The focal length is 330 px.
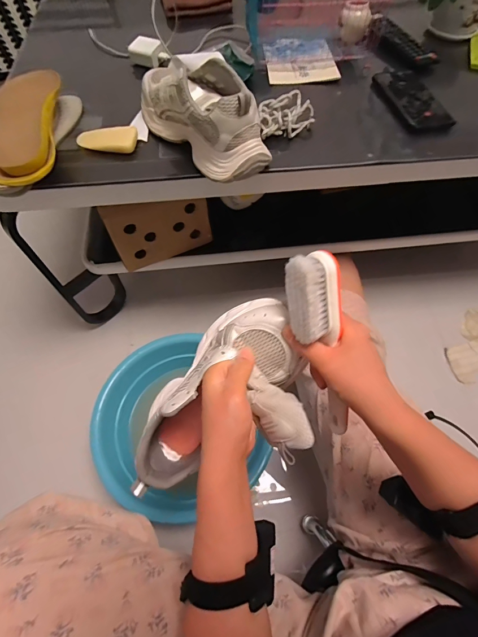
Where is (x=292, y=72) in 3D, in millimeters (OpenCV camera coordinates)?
(99, -452, 613)

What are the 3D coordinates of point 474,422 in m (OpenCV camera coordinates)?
(0.560, 0.247, 0.795)

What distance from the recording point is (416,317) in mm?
937

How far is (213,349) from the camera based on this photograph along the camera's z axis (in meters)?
0.368

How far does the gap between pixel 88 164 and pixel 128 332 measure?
468 mm

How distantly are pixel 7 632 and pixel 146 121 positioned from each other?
0.622 m

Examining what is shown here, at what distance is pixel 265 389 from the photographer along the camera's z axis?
33.2cm

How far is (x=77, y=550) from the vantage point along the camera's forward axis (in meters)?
0.313

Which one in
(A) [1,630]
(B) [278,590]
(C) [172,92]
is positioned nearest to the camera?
(A) [1,630]

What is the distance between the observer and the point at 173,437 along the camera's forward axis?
0.431 m

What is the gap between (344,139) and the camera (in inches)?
29.49

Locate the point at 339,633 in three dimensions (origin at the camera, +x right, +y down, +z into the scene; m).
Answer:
(0.097, 0.303, 0.321)

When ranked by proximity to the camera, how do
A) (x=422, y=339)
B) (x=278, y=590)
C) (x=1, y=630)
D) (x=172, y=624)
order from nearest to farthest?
(x=1, y=630) → (x=172, y=624) → (x=278, y=590) → (x=422, y=339)

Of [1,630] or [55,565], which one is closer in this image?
[1,630]

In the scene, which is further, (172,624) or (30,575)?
(172,624)

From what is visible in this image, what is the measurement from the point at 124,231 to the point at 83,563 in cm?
50.6

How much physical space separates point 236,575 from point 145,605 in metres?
0.096

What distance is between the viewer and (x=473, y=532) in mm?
293

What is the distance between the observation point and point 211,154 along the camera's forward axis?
467mm

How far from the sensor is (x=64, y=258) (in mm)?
957

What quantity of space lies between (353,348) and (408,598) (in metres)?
0.244

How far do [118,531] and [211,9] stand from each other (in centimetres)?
100.4

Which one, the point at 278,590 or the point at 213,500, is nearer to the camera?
the point at 213,500
